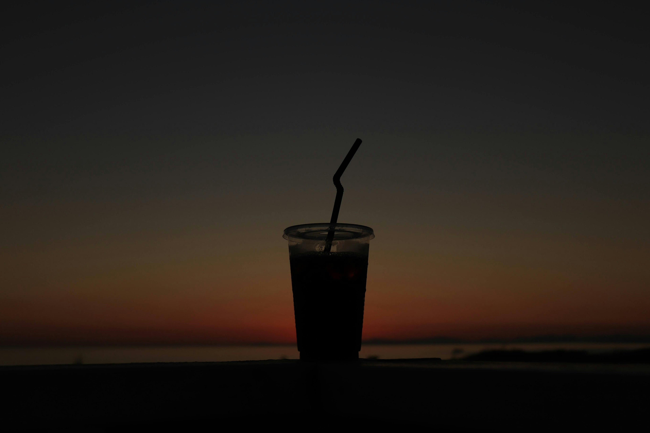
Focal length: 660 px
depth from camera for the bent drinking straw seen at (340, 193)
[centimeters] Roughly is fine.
72 centimeters.
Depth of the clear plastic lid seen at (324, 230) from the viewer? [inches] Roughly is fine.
28 inches.
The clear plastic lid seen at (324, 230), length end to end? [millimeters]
96 millimeters.
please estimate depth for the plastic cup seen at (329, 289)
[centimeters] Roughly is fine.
69 centimeters.
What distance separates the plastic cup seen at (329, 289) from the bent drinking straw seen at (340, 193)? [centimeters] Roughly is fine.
11 centimeters.
